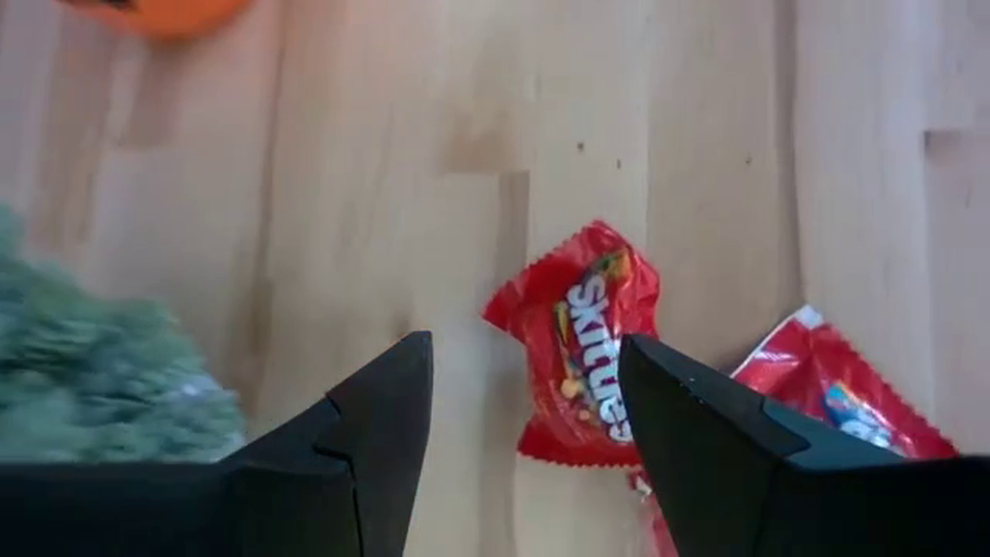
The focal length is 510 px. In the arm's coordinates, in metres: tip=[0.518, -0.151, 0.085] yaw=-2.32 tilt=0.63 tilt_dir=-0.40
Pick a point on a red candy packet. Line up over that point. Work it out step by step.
Red candy packet: at (585, 364)
Spot straight below the gripper: (565, 370)
Offset right in the image ≈ 0.006 m
Offset up in the image ≈ 0.002 m
Image right, in the arm's axes = (cos(yaw), sin(yaw)) = (cos(-2.32), sin(-2.32)) = (-0.681, -0.732)
Image up, in the arm's axes = (-sin(yaw), cos(yaw)) = (0.732, -0.681)
Move = offset right * image right + offset up * image up = 0.006 * (-0.681, -0.732) + 0.002 * (0.732, -0.681) = (-0.003, -0.006) m
Target = tip + move = (0.518, -0.151) + (-0.003, -0.006) = (0.515, -0.157) m
Distance to move = sqrt((-0.003)^2 + (-0.006)^2) = 0.007 m
Lined up already (within 0.02 m)? 0.007 < 0.02, so yes
